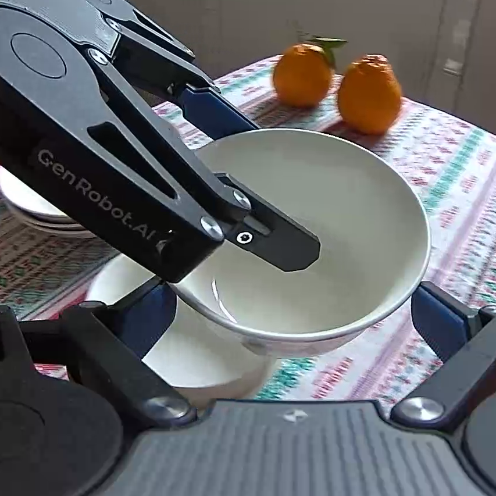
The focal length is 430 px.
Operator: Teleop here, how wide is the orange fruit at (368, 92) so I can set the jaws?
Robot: Approximately 75 mm.
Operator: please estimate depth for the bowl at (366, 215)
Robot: Approximately 180 mm.
